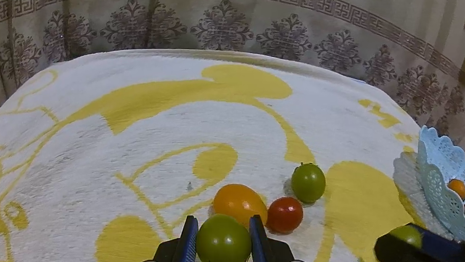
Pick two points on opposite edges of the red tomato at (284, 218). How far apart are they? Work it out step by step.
True size ≈ 3.1 cm
Edges: (282, 234), (287, 196)
Size in pixels = √((287 - 282)² + (234 - 196)²) = 38 px
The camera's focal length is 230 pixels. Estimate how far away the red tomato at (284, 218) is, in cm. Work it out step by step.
Distance from the camera = focal length · true size / size in pixels = 230 · 3.1 / 38 = 18.8 cm
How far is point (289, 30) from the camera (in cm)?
46.3
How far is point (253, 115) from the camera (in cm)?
29.7
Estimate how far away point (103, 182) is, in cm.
18.7
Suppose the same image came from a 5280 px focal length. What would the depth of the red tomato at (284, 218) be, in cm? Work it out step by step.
Distance from the camera = focal length · true size / size in pixels = 5280 · 3.1 / 38 = 430.7 cm
